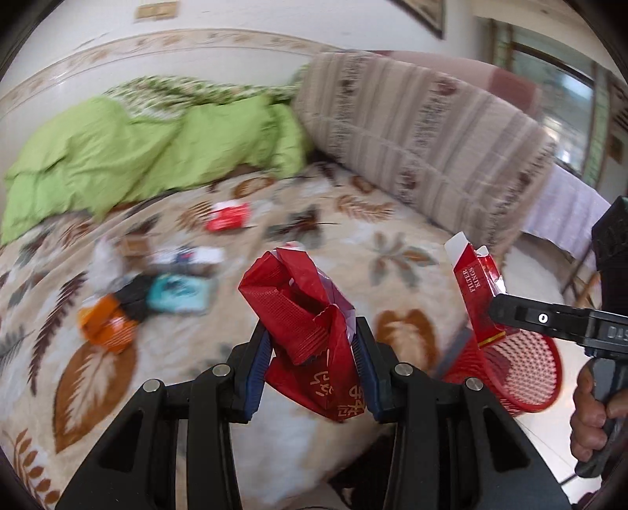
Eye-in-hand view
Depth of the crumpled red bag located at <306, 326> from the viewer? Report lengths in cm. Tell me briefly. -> Its depth is about 9.6 centimeters.
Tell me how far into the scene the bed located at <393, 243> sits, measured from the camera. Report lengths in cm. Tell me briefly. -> Roughly 43.1 centimeters from the viewpoint.
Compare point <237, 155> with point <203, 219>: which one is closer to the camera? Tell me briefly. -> Looks like point <203, 219>.
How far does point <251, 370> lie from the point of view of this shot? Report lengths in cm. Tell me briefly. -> Depth: 7.7 centimeters.
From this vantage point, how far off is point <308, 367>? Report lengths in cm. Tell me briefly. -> About 9.7 centimeters.
